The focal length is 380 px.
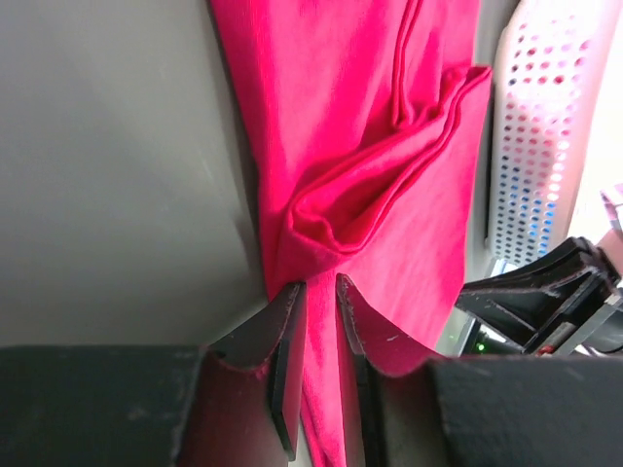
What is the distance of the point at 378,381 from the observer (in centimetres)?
4.5

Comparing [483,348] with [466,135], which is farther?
[483,348]

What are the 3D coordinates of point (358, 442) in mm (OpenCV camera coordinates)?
(8, 39, 70)

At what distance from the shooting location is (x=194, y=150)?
103 mm

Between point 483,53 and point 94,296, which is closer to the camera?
point 94,296

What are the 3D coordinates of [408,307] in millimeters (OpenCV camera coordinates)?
(61, 49, 252)

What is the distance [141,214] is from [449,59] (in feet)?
0.649

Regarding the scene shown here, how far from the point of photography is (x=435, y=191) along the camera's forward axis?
235 millimetres

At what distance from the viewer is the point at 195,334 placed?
11.8 cm

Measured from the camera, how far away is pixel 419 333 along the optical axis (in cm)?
28.0

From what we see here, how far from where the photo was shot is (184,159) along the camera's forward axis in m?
0.101

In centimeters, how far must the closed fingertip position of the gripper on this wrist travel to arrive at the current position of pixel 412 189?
7.7

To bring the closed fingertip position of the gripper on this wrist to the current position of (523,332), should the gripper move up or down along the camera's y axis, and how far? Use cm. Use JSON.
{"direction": "down", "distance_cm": 7.2}

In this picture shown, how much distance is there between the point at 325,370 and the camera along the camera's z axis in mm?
167

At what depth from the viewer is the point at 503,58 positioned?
32.7 centimetres

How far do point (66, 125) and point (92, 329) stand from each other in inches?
1.86

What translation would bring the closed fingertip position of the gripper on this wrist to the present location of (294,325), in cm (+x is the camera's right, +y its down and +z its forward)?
(-0.7, 0.4, -5.1)

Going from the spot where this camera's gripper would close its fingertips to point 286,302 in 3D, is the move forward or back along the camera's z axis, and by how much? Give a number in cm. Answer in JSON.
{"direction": "back", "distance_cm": 3.9}

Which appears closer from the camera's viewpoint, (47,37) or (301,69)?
(47,37)

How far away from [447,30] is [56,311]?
0.218 meters

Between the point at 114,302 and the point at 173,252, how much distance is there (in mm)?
19

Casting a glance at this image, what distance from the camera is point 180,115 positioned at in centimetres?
9.7

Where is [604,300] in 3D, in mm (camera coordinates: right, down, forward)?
(225, 52, 294)

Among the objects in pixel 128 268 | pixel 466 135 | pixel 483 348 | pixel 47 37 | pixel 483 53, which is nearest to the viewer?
pixel 47 37

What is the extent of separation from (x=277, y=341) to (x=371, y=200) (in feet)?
0.311

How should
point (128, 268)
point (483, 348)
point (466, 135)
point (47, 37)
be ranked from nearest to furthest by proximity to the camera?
point (47, 37)
point (128, 268)
point (466, 135)
point (483, 348)

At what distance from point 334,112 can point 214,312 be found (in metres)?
0.081
